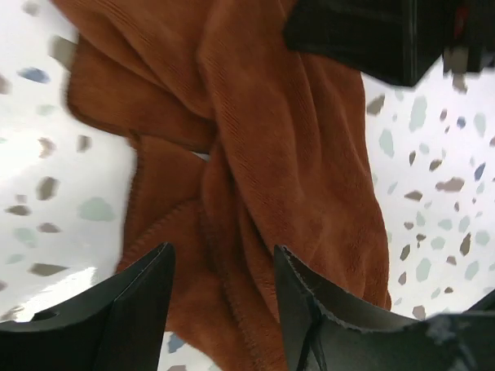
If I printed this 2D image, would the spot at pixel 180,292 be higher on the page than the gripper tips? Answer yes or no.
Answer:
No
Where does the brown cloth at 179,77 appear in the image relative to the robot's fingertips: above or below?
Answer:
Above
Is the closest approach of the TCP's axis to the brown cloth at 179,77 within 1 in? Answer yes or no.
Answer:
No
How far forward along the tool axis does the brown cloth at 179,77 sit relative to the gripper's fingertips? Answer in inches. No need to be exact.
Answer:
3 in
